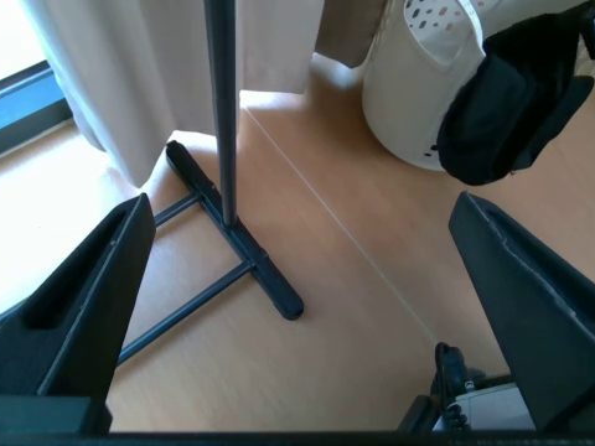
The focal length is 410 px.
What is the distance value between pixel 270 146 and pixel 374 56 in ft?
0.853

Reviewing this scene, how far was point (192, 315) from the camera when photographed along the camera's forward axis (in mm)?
690

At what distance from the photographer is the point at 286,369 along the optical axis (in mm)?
682

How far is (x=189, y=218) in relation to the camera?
0.751m

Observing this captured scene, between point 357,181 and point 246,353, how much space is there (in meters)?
0.398

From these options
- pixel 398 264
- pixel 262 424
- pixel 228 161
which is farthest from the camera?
pixel 398 264

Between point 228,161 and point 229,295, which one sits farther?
point 229,295

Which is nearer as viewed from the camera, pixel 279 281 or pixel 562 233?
pixel 279 281

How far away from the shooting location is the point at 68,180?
0.742 meters

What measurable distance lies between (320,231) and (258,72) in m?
0.330

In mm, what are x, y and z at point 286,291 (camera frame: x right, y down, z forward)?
(-21, 119, 702)

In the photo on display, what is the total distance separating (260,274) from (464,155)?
374 mm

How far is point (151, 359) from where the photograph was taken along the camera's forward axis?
655 mm

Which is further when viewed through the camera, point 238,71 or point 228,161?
point 238,71

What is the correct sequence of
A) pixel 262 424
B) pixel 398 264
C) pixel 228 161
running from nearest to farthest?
pixel 228 161 < pixel 262 424 < pixel 398 264

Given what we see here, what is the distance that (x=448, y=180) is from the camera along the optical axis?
2.818 ft

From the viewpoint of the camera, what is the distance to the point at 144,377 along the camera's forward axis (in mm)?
644

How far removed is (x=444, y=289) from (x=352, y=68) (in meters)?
0.503

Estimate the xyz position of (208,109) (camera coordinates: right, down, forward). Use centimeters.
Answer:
(-16.0, -20.2, 71.3)

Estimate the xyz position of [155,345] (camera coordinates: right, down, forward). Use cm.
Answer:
(-23.9, 20.5, 66.4)

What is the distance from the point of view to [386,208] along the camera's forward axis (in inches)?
32.13

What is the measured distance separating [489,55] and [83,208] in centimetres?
69.2

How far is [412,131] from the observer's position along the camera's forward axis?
749 millimetres
